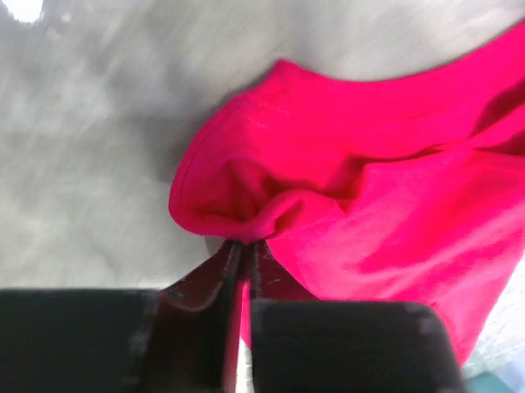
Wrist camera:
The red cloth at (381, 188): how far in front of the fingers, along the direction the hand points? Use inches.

1.2 inches

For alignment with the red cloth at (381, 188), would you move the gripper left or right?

right

